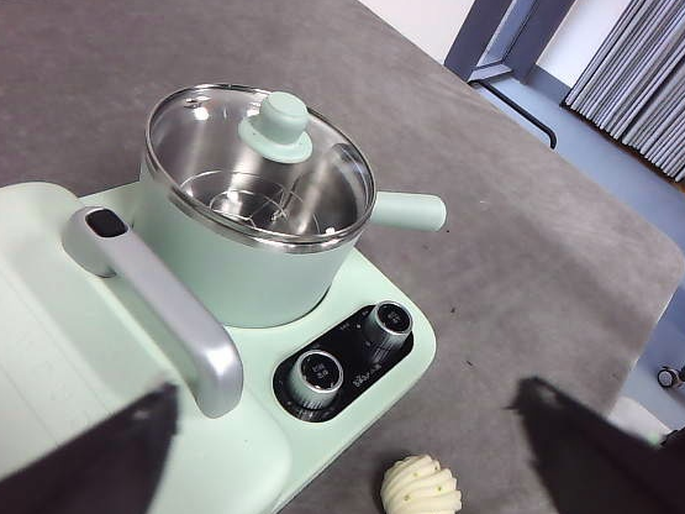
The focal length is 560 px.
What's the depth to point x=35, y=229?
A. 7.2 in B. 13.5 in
B.
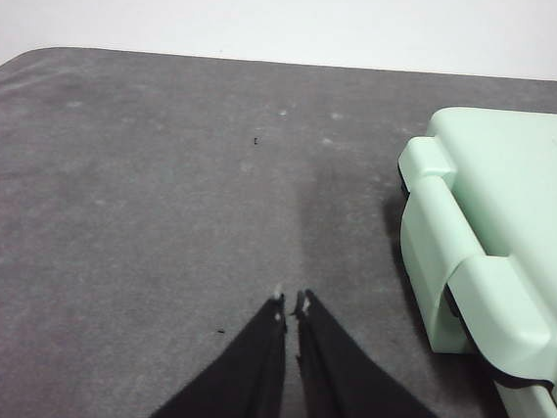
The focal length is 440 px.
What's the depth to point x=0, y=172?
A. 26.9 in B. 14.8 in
B.
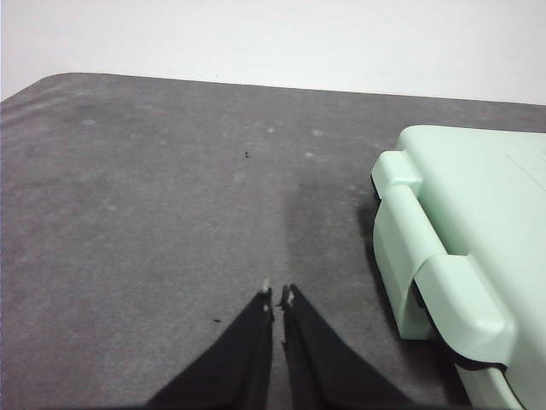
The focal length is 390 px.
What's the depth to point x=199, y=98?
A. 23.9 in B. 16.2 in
A.
